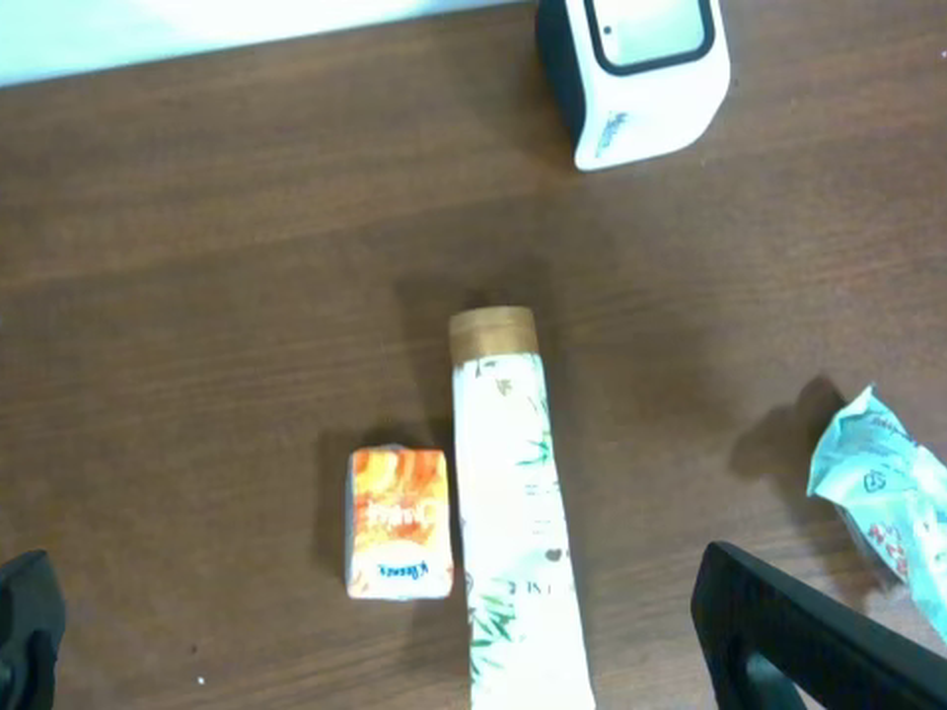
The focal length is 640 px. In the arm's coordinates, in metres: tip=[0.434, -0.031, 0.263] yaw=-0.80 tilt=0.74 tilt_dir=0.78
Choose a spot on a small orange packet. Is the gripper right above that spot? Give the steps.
Small orange packet: at (401, 565)
Where the gripper would land: (380, 557)
Gap right in the picture ≈ 0.011 m
Gap up in the picture ≈ -0.004 m
Picture right, in the arm's axes = (cos(yaw), sin(yaw)) = (cos(-0.80), sin(-0.80)) = (0.697, -0.717)
Picture up, in the arm's axes = (-sin(yaw), cos(yaw)) = (0.717, 0.697)
Move = gap right * picture right + gap up * picture up = 0.011 * (0.697, -0.717) + (-0.004) * (0.717, 0.697) = (0.005, -0.011) m
New position = tip + move = (0.434, -0.031) + (0.005, -0.011) = (0.439, -0.042) m
Distance to move = sqrt(0.005^2 + (-0.011)^2) = 0.012 m
Lined up (within 0.02 m)? 0.012 < 0.02, so yes
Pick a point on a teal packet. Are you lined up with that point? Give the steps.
Teal packet: at (914, 511)
Where the gripper would land: (380, 557)
Gap right in the picture ≈ 0.262 m
Gap up in the picture ≈ 0.023 m
Picture right, in the arm's axes = (cos(yaw), sin(yaw)) = (cos(-0.80), sin(-0.80)) = (0.697, -0.717)
Picture up, in the arm's axes = (-sin(yaw), cos(yaw)) = (0.717, 0.697)
Move = gap right * picture right + gap up * picture up = 0.262 * (0.697, -0.717) + 0.023 * (0.717, 0.697) = (0.199, -0.172) m
New position = tip + move = (0.434, -0.031) + (0.199, -0.172) = (0.633, -0.203) m
Distance to move = sqrt(0.199^2 + (-0.172)^2) = 0.263 m
Lined up (within 0.02 m)? 0.263 >= 0.02, so no
